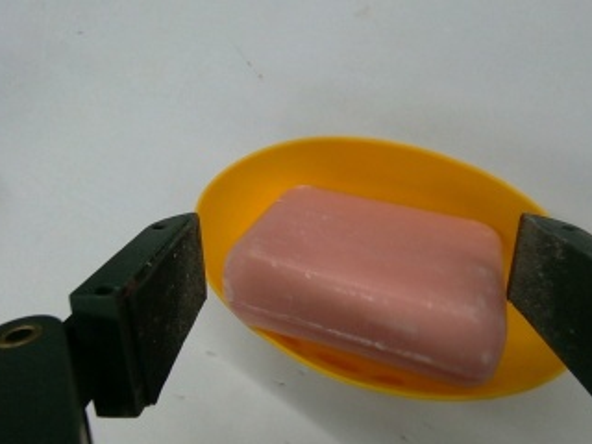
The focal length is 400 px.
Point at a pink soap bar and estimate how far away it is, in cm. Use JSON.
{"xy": [363, 274], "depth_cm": 10.6}
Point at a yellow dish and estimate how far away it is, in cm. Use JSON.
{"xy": [382, 171], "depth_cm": 14.3}
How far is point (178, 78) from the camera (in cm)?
24.8
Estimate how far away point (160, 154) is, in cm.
23.0
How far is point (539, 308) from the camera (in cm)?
8.8
